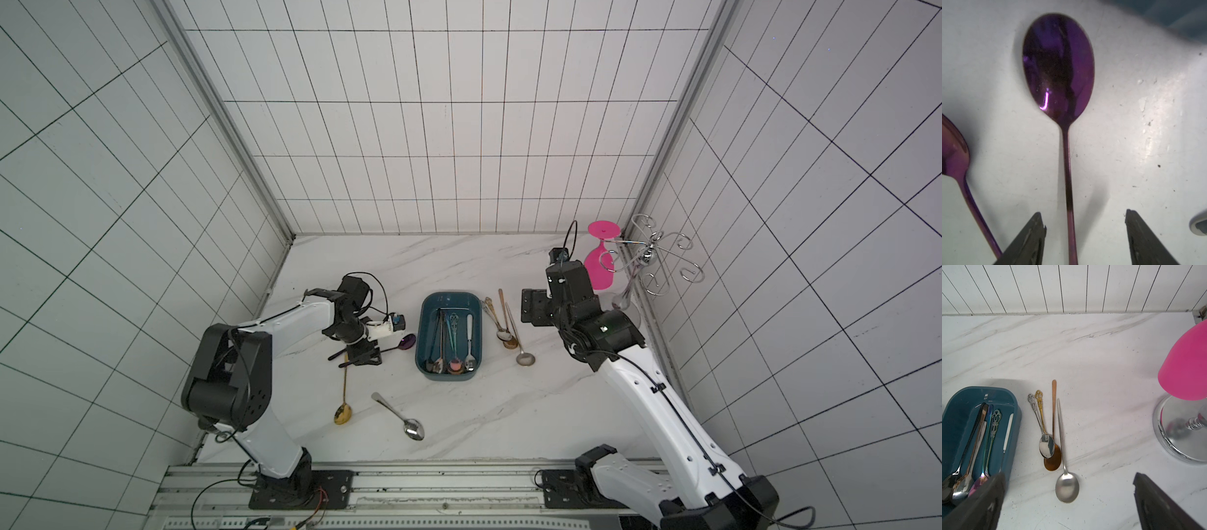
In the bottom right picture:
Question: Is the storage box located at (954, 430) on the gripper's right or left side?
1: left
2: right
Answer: 1

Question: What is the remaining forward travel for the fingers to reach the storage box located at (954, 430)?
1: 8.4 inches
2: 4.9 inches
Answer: 1

